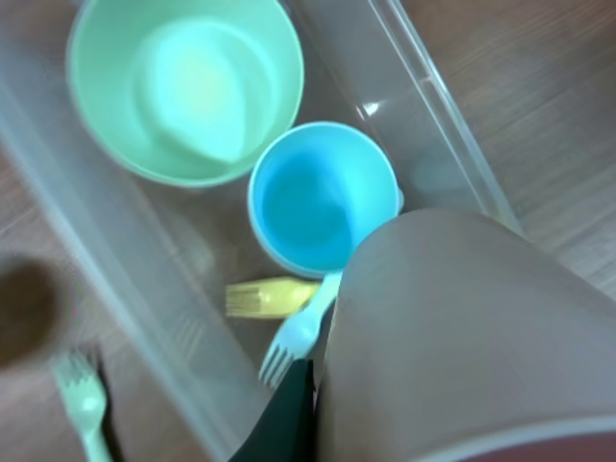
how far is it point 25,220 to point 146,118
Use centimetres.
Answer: about 10.7 centimetres
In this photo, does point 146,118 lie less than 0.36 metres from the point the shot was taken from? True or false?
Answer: true
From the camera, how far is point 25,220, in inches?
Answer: about 10.8 inches
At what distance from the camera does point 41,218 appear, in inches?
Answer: about 10.8 inches
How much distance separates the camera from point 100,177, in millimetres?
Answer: about 276 millimetres
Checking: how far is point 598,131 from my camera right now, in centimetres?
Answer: about 29.6 centimetres
